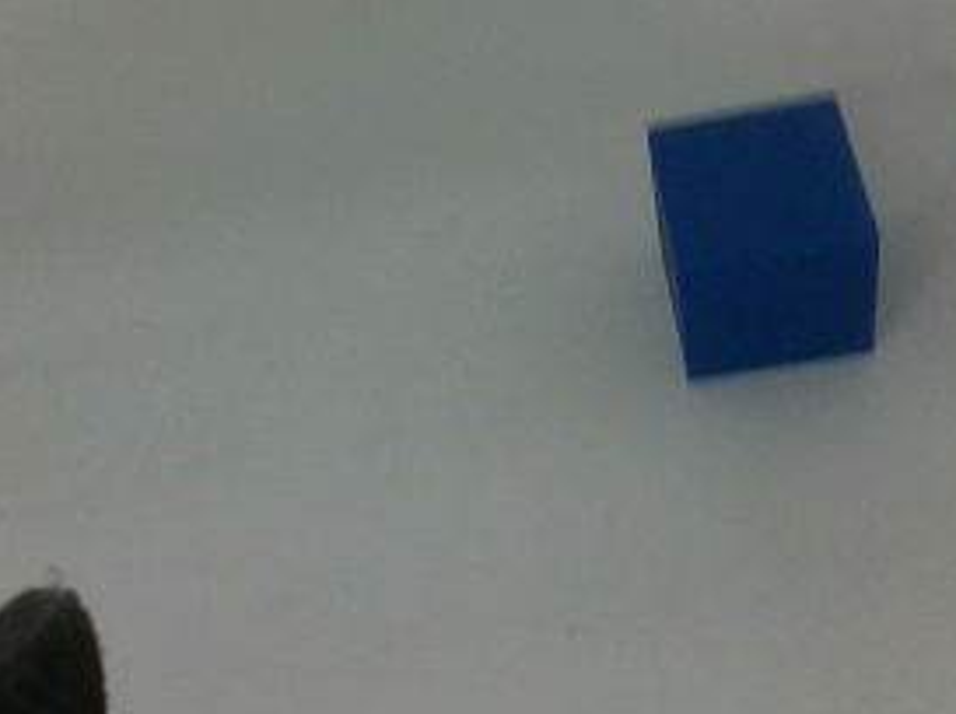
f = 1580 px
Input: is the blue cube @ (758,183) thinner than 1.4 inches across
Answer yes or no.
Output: no
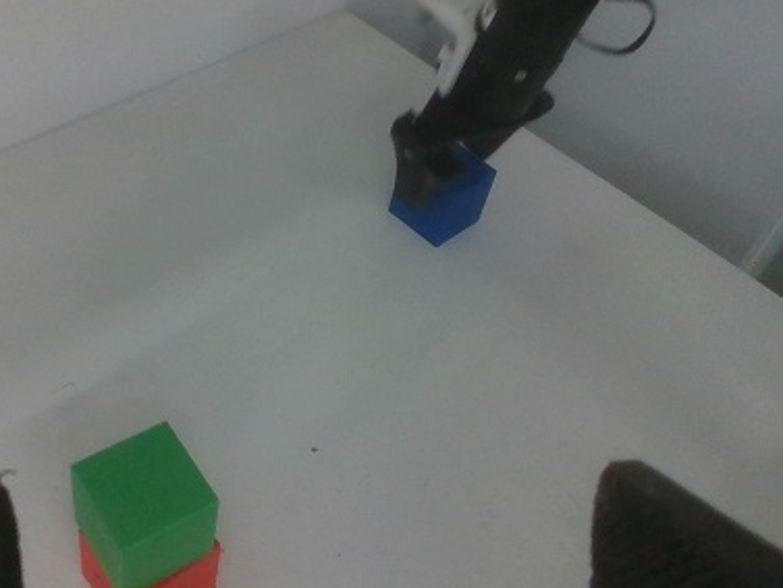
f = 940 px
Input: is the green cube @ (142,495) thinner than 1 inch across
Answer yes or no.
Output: no
